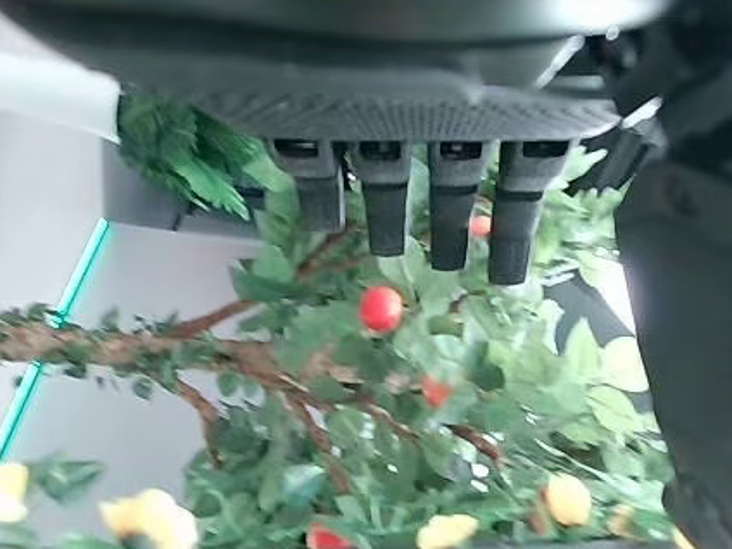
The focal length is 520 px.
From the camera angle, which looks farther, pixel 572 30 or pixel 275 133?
pixel 275 133

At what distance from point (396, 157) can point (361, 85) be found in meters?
0.076

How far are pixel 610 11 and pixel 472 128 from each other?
0.029m

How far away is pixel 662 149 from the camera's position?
0.241 feet

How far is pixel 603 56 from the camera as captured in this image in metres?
0.062

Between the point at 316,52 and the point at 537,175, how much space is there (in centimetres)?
7.6

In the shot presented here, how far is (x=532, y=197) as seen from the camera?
137 mm

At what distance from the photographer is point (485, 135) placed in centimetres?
8.3

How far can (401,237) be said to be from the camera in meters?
0.169

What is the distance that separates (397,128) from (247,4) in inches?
1.23

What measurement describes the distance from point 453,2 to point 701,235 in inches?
1.87

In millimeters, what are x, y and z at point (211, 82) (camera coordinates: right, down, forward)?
(-18, -23, 65)

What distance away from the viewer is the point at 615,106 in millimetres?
69

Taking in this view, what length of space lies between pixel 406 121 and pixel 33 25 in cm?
4.5

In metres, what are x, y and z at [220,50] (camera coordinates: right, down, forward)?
(-0.015, -0.024, 0.060)

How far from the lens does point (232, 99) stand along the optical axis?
7.0cm

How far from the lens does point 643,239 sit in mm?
82

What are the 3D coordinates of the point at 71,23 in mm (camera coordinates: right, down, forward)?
(-30, -26, 59)

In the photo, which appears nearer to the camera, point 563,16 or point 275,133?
point 563,16

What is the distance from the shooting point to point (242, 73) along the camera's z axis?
63mm
